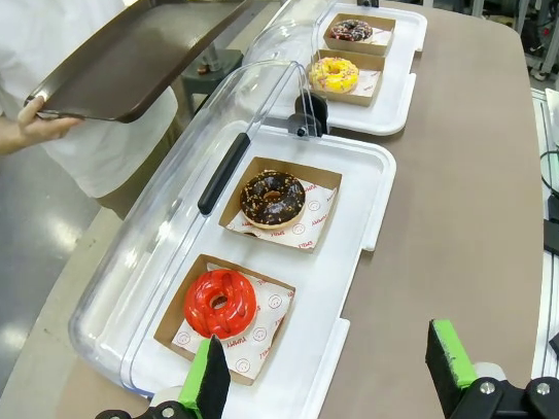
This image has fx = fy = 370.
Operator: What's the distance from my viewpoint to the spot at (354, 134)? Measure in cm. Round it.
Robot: 61 centimeters
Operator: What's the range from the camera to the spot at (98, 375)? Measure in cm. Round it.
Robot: 44 centimeters
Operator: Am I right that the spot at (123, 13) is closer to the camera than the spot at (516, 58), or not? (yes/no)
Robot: Yes
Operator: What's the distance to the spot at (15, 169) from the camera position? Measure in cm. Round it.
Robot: 207 centimeters
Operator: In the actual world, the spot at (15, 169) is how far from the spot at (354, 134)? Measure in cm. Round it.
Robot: 241 centimeters
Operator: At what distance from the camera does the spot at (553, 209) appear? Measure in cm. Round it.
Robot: 62 centimeters
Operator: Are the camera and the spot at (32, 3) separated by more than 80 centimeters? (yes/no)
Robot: No
